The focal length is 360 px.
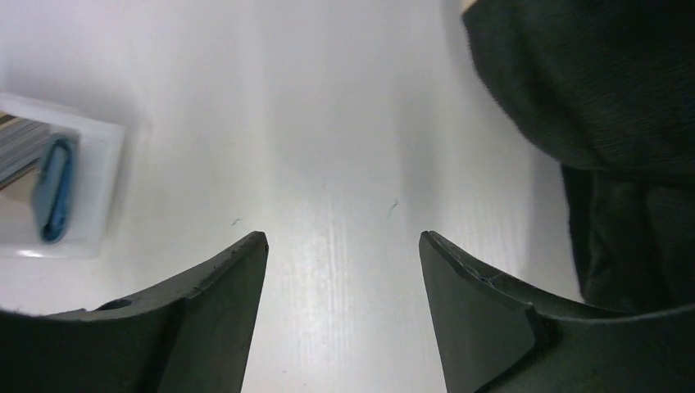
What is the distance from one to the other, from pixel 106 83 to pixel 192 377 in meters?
0.351

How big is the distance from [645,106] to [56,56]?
0.457 m

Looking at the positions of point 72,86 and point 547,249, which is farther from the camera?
point 72,86

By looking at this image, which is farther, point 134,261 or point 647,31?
point 134,261

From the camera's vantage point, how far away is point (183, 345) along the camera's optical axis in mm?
74

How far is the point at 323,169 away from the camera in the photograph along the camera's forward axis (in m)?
0.290

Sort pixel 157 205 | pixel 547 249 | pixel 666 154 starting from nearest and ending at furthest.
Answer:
pixel 666 154 < pixel 547 249 < pixel 157 205

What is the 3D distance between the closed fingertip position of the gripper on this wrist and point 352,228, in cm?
13.8

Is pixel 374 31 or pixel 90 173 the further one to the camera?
pixel 90 173

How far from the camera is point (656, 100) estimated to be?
0.397 feet

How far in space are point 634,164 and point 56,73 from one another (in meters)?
0.460

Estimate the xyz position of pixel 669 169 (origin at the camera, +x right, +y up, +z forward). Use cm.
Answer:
(12.0, 1.1, 13.0)

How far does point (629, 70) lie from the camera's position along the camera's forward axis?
0.408 feet

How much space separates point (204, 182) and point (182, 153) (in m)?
0.034

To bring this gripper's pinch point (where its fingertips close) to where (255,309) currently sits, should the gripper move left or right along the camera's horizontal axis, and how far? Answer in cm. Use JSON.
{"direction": "left", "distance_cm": 3.1}

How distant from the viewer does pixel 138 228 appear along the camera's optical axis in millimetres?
333

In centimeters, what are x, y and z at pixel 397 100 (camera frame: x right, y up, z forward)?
(4.0, 7.6, 27.4)

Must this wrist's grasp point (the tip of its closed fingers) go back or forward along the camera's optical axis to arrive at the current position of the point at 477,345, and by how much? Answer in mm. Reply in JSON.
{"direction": "back", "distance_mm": 64}

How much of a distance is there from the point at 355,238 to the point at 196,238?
0.147 metres

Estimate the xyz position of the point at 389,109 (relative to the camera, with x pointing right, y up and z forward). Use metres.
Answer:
(0.034, 0.069, 0.275)

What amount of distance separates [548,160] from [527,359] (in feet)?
0.750

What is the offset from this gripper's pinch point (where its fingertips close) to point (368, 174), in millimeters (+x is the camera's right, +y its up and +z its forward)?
(20, 35, 132)

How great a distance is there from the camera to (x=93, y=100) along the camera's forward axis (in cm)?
33.6

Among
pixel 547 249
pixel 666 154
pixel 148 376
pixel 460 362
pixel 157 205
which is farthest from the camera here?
pixel 157 205

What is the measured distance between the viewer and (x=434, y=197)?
0.891 ft

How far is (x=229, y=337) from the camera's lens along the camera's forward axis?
0.101 meters

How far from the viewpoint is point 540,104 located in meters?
0.167
